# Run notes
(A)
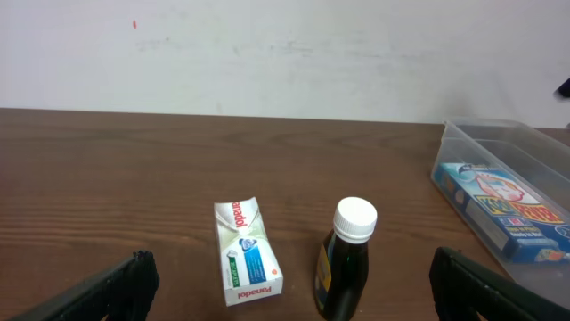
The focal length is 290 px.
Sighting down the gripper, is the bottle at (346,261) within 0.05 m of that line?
No.
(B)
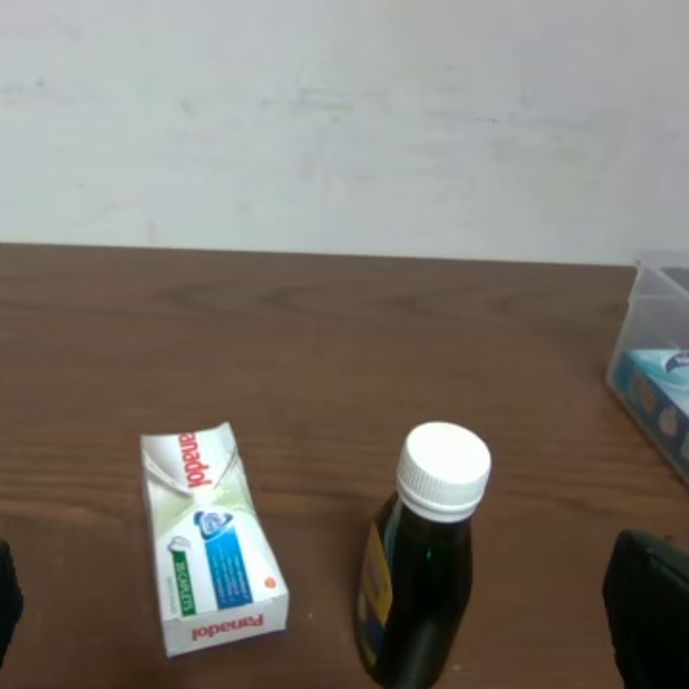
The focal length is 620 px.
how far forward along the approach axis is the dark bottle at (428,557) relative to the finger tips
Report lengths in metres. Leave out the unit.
0.090
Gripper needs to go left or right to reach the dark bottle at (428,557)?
right
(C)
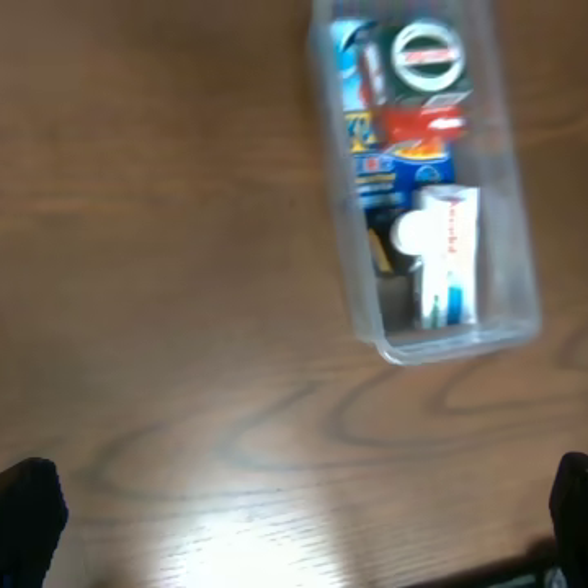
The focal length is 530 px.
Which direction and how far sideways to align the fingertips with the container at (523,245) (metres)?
0.179 right
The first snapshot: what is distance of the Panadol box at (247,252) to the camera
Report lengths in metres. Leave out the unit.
0.267
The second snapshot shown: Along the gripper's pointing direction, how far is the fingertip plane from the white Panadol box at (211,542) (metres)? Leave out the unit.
0.132
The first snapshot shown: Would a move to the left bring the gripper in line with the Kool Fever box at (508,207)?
No.
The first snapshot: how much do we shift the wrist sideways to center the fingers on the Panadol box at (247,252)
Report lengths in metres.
0.037 left
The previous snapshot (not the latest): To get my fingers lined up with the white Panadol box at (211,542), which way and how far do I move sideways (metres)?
0.037 left
